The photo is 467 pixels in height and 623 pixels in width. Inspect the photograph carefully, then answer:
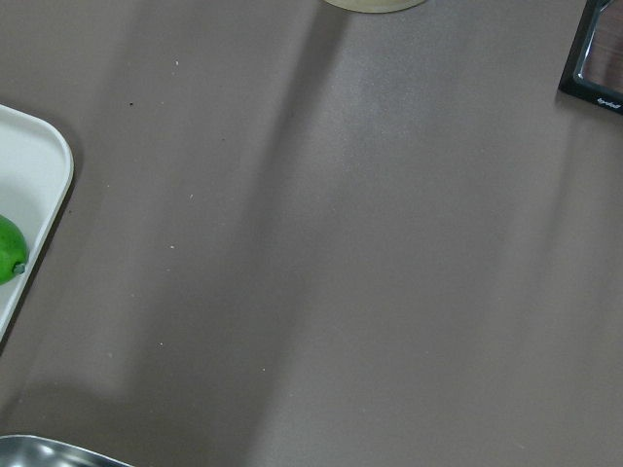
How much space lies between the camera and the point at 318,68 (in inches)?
12.65

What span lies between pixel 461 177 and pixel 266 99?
14.8 cm

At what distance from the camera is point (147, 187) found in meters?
0.31

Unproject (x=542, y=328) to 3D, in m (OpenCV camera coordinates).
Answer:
(0.155, 0.065, 0.304)

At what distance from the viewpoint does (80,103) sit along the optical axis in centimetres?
31.6

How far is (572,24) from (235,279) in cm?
30.6

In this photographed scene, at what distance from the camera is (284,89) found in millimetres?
319

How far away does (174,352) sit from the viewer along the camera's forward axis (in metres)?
0.30

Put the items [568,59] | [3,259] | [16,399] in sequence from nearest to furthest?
[3,259]
[16,399]
[568,59]

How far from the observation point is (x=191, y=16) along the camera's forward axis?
32.4cm

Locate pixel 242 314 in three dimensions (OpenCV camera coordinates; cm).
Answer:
(-4.7, 5.6, 30.2)

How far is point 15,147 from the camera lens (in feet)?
1.01

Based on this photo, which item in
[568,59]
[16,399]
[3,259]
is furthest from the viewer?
[568,59]

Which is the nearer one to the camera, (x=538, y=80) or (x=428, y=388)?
(x=428, y=388)

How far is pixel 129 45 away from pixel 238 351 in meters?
0.23

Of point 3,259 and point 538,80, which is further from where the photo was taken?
point 538,80

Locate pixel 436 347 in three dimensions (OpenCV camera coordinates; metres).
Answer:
(0.083, 0.078, 0.302)

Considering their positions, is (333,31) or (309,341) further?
(333,31)

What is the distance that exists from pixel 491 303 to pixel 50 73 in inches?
13.64

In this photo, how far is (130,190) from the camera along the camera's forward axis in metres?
0.31

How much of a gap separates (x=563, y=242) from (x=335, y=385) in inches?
7.26

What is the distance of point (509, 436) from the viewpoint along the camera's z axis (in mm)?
296

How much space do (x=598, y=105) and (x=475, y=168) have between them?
10.2 cm
